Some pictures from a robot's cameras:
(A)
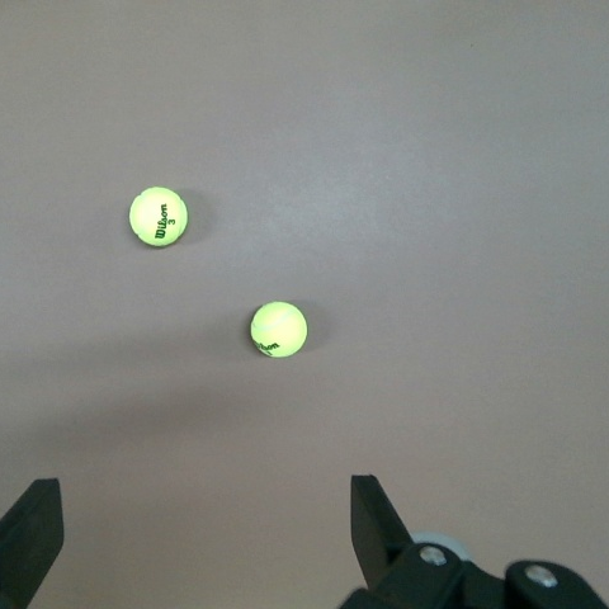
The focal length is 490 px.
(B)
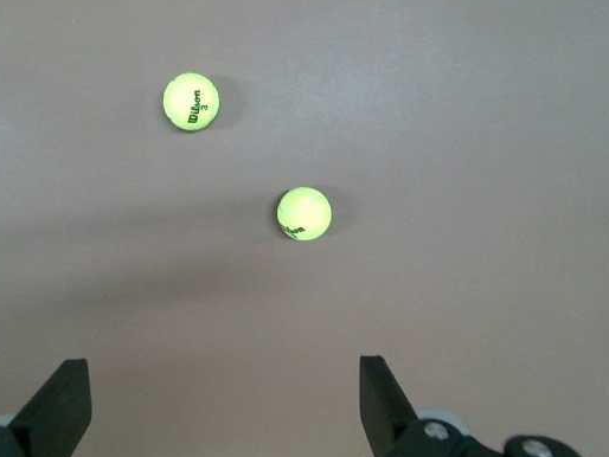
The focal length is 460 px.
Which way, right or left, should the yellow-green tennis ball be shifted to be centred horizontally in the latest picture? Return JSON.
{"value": "right"}
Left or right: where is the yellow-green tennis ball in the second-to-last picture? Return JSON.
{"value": "left"}
